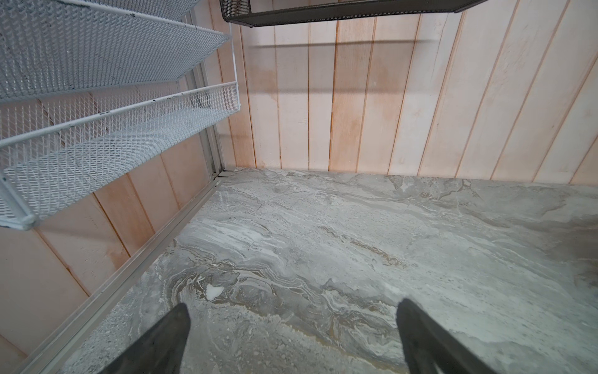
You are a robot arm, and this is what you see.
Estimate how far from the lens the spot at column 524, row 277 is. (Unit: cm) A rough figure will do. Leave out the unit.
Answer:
24
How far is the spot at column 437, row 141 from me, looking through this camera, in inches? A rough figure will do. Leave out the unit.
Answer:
17
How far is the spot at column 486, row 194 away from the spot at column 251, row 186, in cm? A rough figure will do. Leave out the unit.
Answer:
43
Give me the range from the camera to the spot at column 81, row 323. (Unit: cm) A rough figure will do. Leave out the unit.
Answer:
22
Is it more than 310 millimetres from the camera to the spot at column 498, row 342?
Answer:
No
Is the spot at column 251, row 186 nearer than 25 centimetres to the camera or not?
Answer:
No
